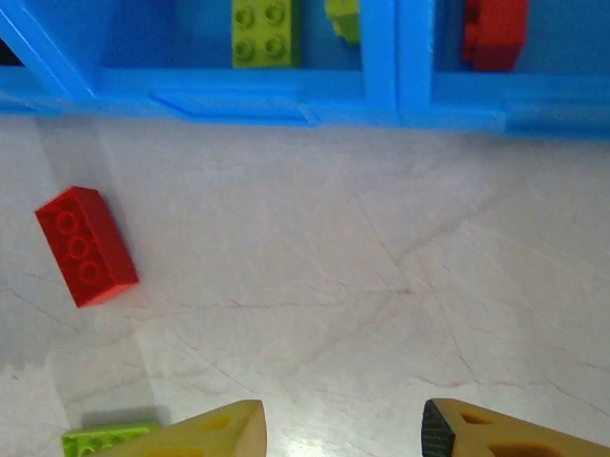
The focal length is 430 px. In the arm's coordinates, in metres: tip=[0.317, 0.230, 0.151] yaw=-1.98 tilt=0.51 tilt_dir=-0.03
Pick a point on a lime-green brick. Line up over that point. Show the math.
Lime-green brick: pixel (346, 29)
Spot straight below the gripper: (395, 329)
Error right in the picture ≈ -0.019 m
Error up in the picture ≈ 0.150 m
Picture right, in the arm's axes = (cos(yaw), sin(yaw)) = (cos(-1.98), sin(-1.98)) = (-0.398, -0.917)
Picture up, in the arm's axes = (-sin(yaw), cos(yaw)) = (0.917, -0.398)
Move = error right · picture right + error up · picture up = -0.019 · (-0.398, -0.917) + 0.150 · (0.917, -0.398) = (0.145, -0.042) m
Target = tip + move = (0.317, 0.230) + (0.145, -0.042) = (0.462, 0.188) m
Length of the move = √(0.145² + (-0.042)²) = 0.151 m
Lined up already (within 0.02 m)? 0.151 ≥ 0.02, so no
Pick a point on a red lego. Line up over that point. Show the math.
Red lego: pixel (78, 227)
Spot straight below the gripper: (395, 329)
Error right in the picture ≈ -0.179 m
Error up in the picture ≈ 0.059 m
Picture right, in the arm's axes = (cos(yaw), sin(yaw)) = (cos(-1.98), sin(-1.98)) = (-0.398, -0.917)
Picture up, in the arm's axes = (-sin(yaw), cos(yaw)) = (0.917, -0.398)
Move = error right · picture right + error up · picture up = -0.179 · (-0.398, -0.917) + 0.059 · (0.917, -0.398) = (0.125, 0.141) m
Target = tip + move = (0.317, 0.230) + (0.125, 0.141) = (0.442, 0.371) m
Length of the move = √(0.125² + 0.141²) = 0.188 m
Lined up already (within 0.02 m)? 0.188 ≥ 0.02, so no
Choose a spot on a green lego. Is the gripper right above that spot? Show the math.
Green lego: pixel (264, 24)
Spot straight below the gripper: (395, 329)
Error right in the picture ≈ -0.061 m
Error up in the picture ≈ 0.157 m
Picture right, in the arm's axes = (cos(yaw), sin(yaw)) = (cos(-1.98), sin(-1.98)) = (-0.398, -0.917)
Picture up, in the arm's axes = (-sin(yaw), cos(yaw)) = (0.917, -0.398)
Move = error right · picture right + error up · picture up = -0.061 · (-0.398, -0.917) + 0.157 · (0.917, -0.398) = (0.168, -0.007) m
Target = tip + move = (0.317, 0.230) + (0.168, -0.007) = (0.485, 0.223) m
Length of the move = √(0.168² + (-0.007)²) = 0.168 m
Lined up (within 0.02 m)? 0.168 ≥ 0.02, so no
